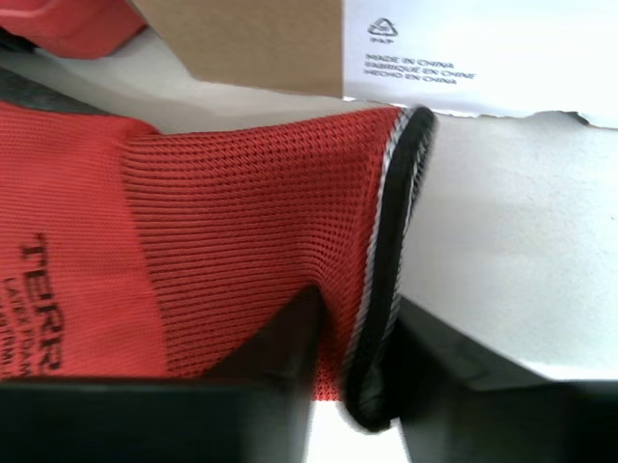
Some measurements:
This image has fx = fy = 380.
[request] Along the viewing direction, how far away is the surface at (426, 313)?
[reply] About 8.4 cm.
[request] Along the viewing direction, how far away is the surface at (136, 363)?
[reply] About 11.8 cm.
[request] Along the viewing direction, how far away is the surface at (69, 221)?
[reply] About 12.2 cm.
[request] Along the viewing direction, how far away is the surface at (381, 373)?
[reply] About 9.0 cm.
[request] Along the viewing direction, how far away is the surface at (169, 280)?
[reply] About 11.5 cm.
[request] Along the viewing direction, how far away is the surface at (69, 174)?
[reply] About 12.2 cm.
